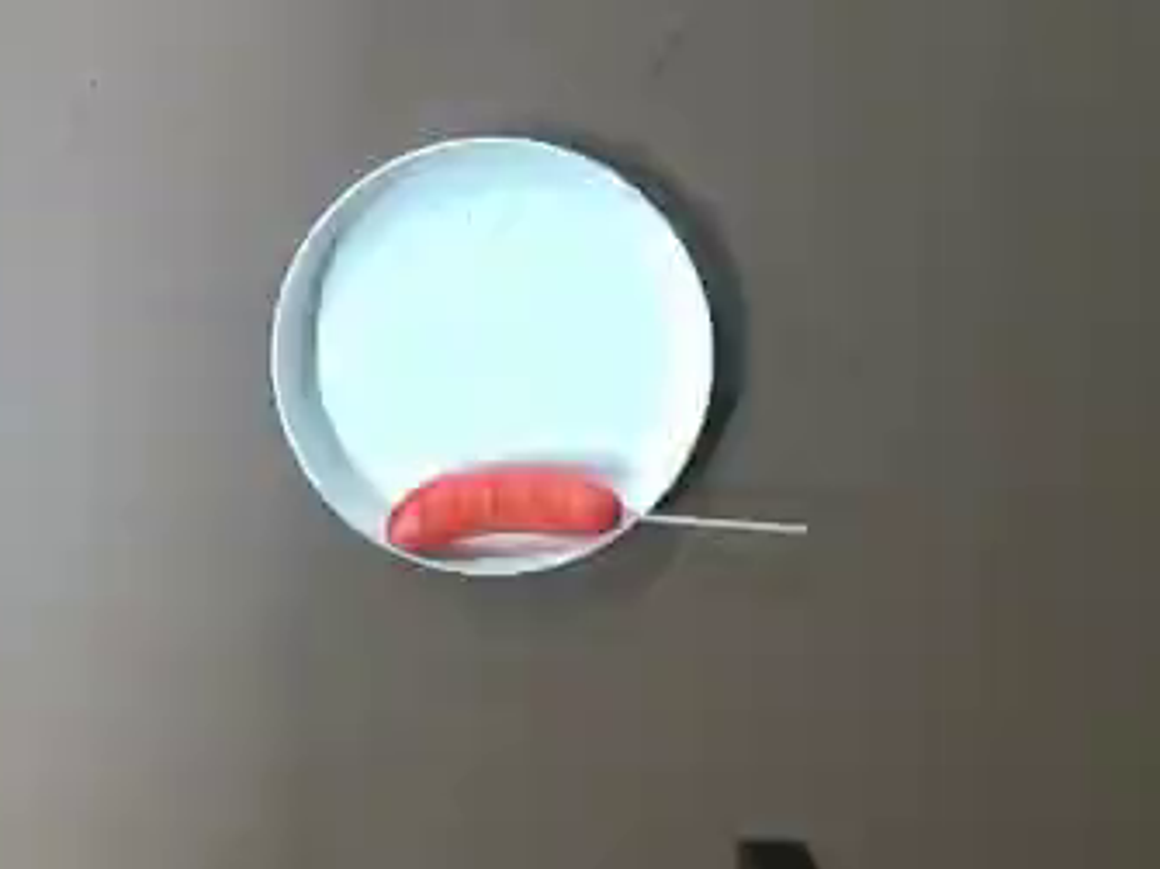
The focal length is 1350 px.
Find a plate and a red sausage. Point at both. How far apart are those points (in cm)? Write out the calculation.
Plate: pixel (493, 306), depth ≈ 57.1 cm
Red sausage: pixel (462, 507), depth ≈ 55.8 cm
Difference in the image plane ≈ 8.5 cm
Depth difference = 57.1 − 55.8 = 1.3 cm
Total distance = √(difference in the image plane² + depth difference²) = √(8.5² + 1.3²) = 8.6 cm
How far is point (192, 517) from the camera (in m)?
0.595
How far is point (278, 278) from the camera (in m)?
0.578
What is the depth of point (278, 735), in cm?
60.6
